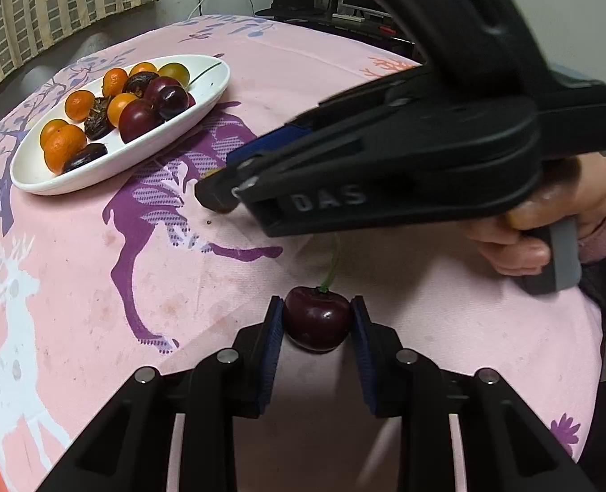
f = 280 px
the dark red cherry located at (x=318, y=317) or the point at (x=295, y=73) nearer to camera
dark red cherry located at (x=318, y=317)
Distance of the point at (x=379, y=216) relative to the point at (x=295, y=73)? (in centimetres) Number only.
29.7
Between the point at (x=250, y=279) and the point at (x=189, y=197), which is further from where the shot was taken?
point at (x=189, y=197)
how far away is the dark red cherry located at (x=318, y=317) from the point at (x=313, y=70)
(in centimetres) Number only.
30.3
Distance, the point at (x=235, y=252) to the point at (x=189, y=197)? (in centimetres) Number only.
5.7
What depth does the camera see the point at (x=120, y=171) at? (in centimetres) Number only.
16.4
Distance from the point at (x=120, y=171) to the point at (x=250, y=279)? (in centimetres) Number only.
12.9
Depth estimate for the point at (x=379, y=216), please. (in centimetres) Number only.
6.4
